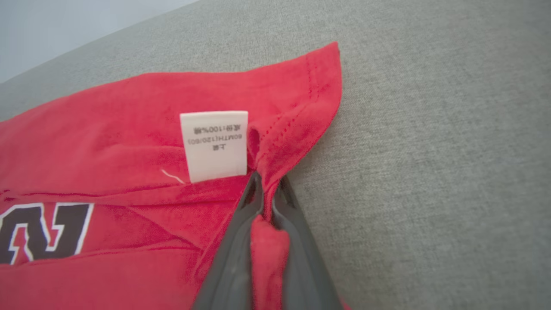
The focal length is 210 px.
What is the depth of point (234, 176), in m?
0.10
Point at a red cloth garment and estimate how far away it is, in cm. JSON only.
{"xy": [112, 229], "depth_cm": 10.6}
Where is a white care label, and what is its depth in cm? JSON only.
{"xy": [213, 129], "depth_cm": 9.0}
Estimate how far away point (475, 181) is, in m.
0.08
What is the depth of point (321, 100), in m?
0.11
